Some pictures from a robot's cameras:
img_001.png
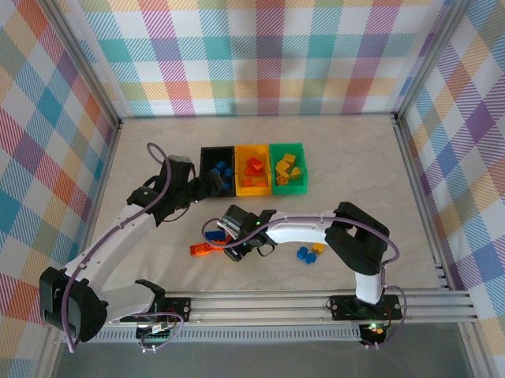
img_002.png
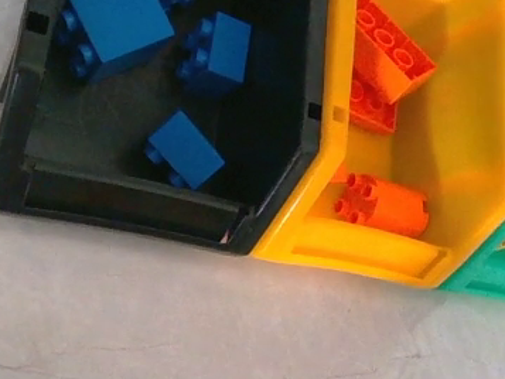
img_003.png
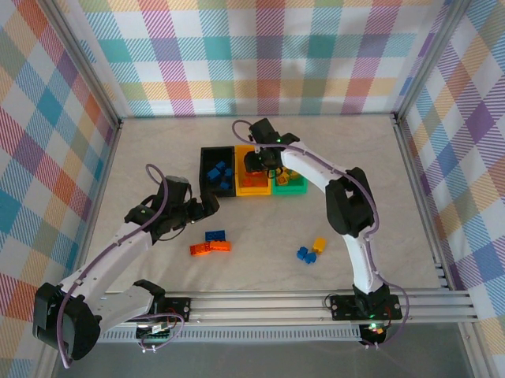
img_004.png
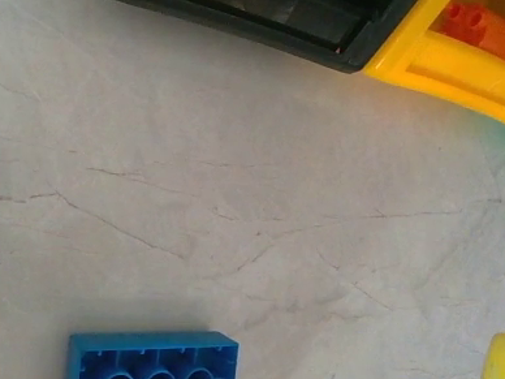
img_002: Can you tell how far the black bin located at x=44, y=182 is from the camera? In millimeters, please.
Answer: The depth is 207 millimeters.
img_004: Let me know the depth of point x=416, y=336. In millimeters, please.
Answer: It's roughly 290 millimeters from the lens.
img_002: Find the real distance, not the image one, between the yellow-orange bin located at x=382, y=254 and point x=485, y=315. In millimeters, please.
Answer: It comes to 142 millimeters.
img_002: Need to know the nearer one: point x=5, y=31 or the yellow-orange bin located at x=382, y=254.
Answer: point x=5, y=31
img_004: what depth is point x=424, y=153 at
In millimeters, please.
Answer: Looks like 292 millimeters.
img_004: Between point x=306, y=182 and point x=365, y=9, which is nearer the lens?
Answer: The closer one is point x=365, y=9.
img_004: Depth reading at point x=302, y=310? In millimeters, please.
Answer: Maybe 252 millimeters.
